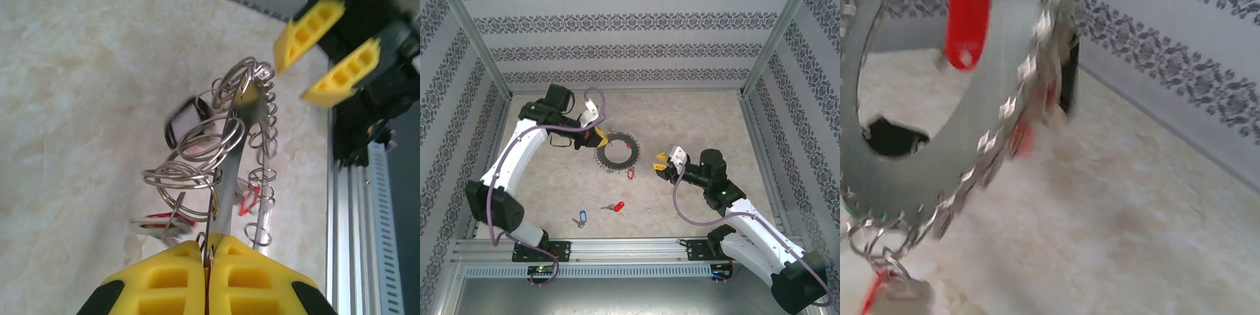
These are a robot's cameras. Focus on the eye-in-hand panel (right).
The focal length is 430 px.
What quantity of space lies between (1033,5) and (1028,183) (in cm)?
38.2

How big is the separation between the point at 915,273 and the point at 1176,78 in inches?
20.44

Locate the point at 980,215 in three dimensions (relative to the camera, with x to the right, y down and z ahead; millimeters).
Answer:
(-72, 60, 435)

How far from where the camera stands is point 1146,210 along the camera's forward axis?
506mm

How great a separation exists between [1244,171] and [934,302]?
0.485 metres

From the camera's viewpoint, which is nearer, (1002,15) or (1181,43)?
(1002,15)

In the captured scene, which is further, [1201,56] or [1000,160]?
[1201,56]

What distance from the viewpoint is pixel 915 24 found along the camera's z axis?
78.0 cm

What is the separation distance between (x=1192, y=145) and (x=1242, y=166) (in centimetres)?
8.2

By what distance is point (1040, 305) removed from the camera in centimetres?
36.0

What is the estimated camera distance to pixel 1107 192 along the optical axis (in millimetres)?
515

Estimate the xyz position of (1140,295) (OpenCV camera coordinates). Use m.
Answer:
(0.084, 0.128, 0.397)

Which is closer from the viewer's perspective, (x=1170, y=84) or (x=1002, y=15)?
(x=1002, y=15)

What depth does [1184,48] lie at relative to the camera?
68.7cm

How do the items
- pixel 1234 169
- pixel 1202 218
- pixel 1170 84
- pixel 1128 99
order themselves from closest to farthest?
1. pixel 1202 218
2. pixel 1234 169
3. pixel 1170 84
4. pixel 1128 99

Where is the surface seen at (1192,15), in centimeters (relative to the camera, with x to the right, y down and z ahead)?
(20.6, -20.6, 67.0)

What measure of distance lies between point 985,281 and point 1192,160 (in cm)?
37.2

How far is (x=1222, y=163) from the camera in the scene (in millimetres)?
661

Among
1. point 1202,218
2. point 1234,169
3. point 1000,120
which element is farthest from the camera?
point 1234,169

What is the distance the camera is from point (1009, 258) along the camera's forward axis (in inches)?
15.61

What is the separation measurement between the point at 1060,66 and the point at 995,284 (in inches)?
11.10

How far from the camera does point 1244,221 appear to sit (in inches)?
20.75

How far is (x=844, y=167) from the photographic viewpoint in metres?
0.176
